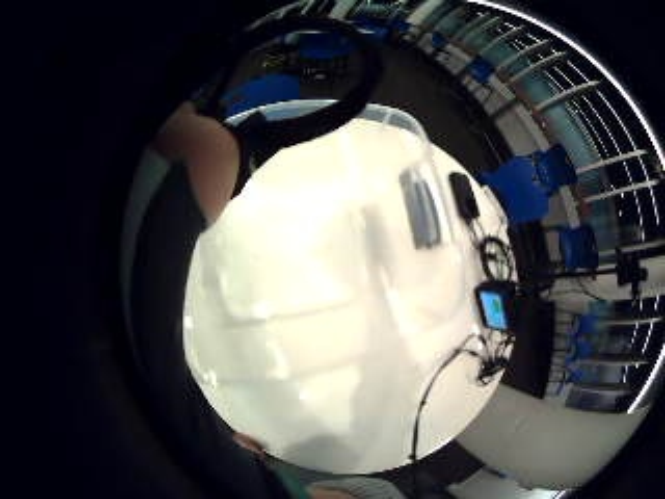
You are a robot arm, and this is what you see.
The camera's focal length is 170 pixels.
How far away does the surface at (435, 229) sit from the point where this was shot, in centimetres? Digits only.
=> 23.6
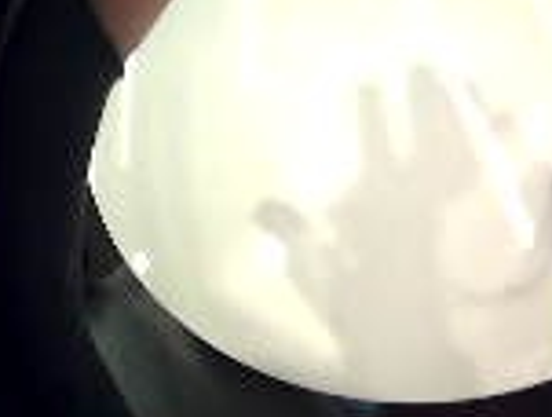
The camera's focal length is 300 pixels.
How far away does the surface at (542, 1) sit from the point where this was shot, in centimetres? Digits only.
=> 12.6
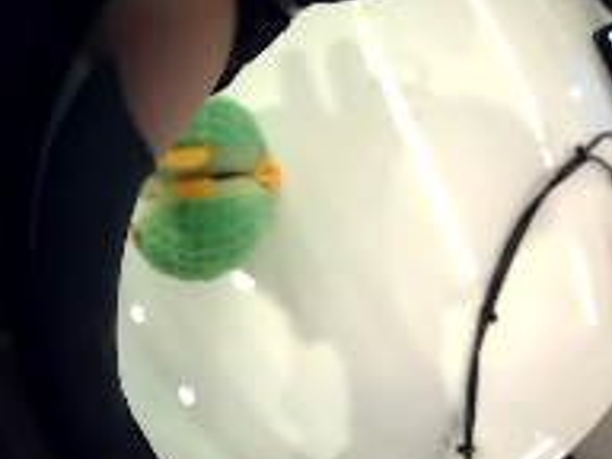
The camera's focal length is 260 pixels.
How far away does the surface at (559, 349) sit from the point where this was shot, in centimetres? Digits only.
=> 12.1
